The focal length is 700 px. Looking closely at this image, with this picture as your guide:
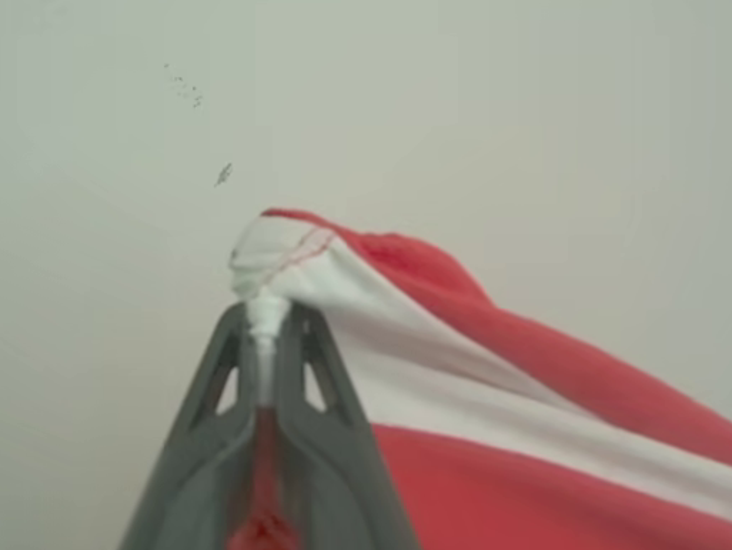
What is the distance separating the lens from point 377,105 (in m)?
0.353

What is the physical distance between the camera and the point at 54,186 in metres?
0.321

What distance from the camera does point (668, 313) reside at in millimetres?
430

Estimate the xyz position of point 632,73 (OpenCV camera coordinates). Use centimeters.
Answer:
(13.7, -10.4, 38.3)

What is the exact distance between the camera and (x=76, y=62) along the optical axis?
12.16 inches

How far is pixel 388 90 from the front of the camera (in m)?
0.353

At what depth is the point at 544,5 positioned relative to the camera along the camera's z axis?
36.1 cm

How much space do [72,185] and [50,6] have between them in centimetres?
8.3

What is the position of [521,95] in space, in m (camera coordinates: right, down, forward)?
(0.078, -0.092, 0.371)

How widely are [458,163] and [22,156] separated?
221 millimetres

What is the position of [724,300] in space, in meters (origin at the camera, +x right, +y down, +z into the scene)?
(0.208, 0.015, 0.434)

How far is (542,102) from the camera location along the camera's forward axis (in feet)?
1.229

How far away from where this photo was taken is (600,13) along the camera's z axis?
14.57 inches

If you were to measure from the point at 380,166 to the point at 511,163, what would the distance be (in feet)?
0.232

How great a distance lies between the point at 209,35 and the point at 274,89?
0.041 m

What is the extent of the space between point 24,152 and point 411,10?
200 millimetres

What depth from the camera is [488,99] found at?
0.367 meters
